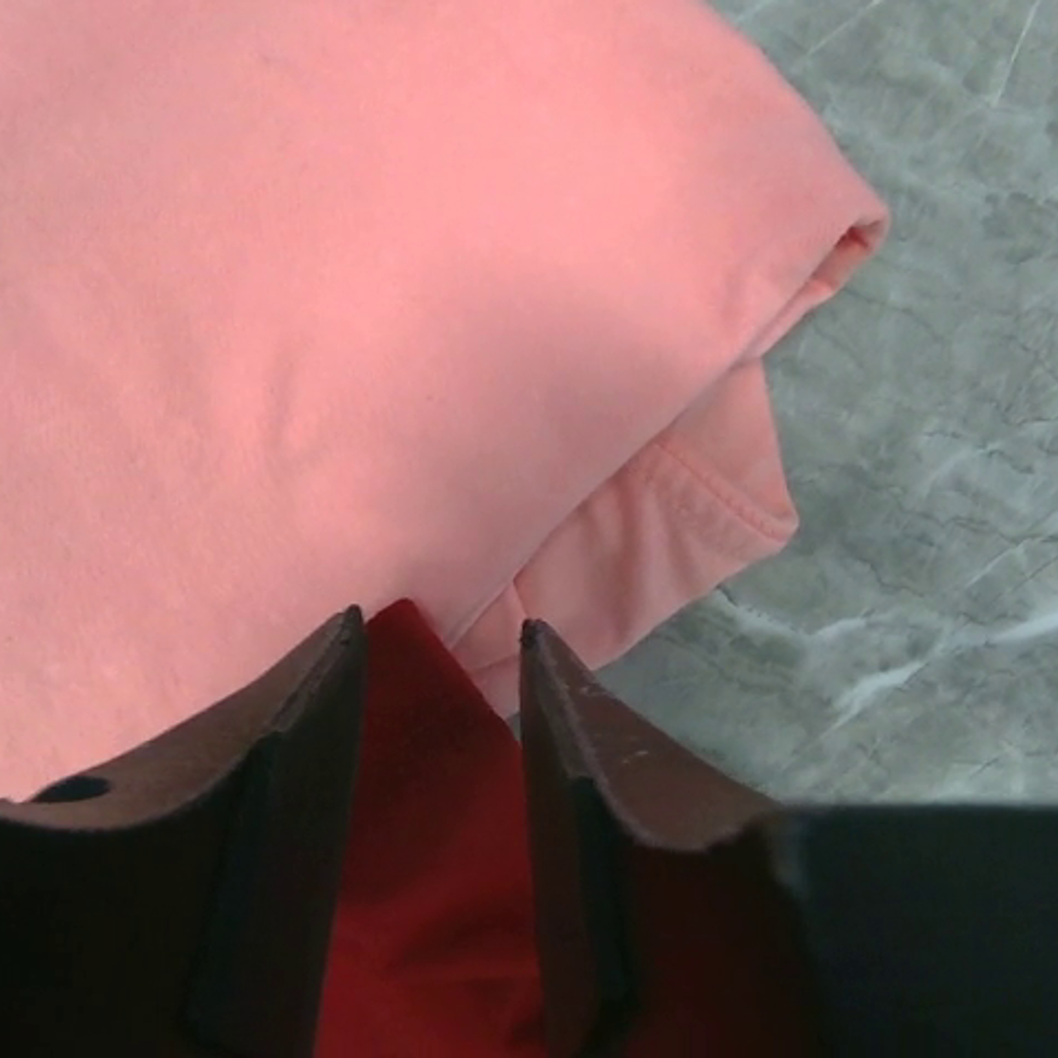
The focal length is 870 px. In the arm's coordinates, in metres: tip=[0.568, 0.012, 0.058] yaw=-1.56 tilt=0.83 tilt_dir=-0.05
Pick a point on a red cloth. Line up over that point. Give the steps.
Red cloth: at (430, 975)
Spot straight below the gripper: (439, 625)
Gap right in the image ≈ -0.002 m
Gap up in the image ≈ -0.070 m
Image right, in the arm's axes = (cos(yaw), sin(yaw)) = (cos(-1.56), sin(-1.56)) = (0.011, -1.000)
Image up, in the arm's axes = (-sin(yaw), cos(yaw)) = (1.000, 0.011)
Move = gap right · image right + gap up · image up = -0.002 · (0.011, -1.000) + (-0.070) · (1.000, 0.011) = (-0.070, 0.001) m
Goal = tip + move = (0.568, 0.012) + (-0.070, 0.001) = (0.498, 0.013) m
Length of the move = √((-0.070)² + 0.001²) = 0.070 m
Lined up already (within 0.02 m)? 0.070 ≥ 0.02, so no
